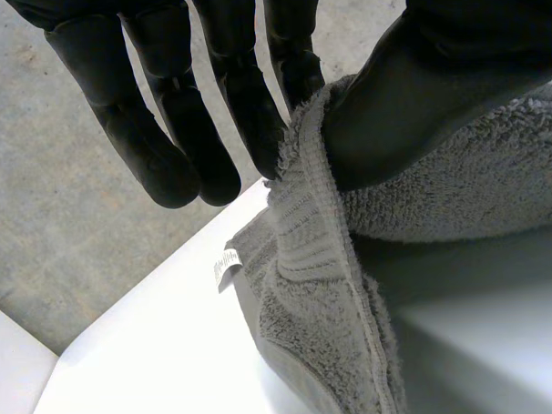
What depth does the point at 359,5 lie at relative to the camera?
0.758 meters

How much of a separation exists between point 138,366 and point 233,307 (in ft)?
0.472

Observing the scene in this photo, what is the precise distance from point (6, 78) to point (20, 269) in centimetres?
31.6

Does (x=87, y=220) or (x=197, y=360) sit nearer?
(x=197, y=360)

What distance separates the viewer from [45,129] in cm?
59.5

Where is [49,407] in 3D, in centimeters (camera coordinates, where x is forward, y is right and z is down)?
(47.7, -30.7, 27.2)

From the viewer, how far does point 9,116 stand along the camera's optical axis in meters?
0.576

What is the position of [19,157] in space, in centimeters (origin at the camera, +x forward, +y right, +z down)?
(58.7, -42.5, -8.2)

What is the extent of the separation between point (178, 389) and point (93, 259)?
366mm

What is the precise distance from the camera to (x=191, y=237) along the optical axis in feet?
2.283

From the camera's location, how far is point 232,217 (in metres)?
0.651

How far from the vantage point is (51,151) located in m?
0.601

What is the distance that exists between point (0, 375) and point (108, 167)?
0.348 metres

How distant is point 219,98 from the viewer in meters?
0.685

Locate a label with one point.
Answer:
(228,267)

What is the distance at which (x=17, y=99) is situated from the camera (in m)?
0.578

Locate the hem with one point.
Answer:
(301,216)

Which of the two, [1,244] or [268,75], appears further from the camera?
[268,75]

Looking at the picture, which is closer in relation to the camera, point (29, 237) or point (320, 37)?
point (29, 237)
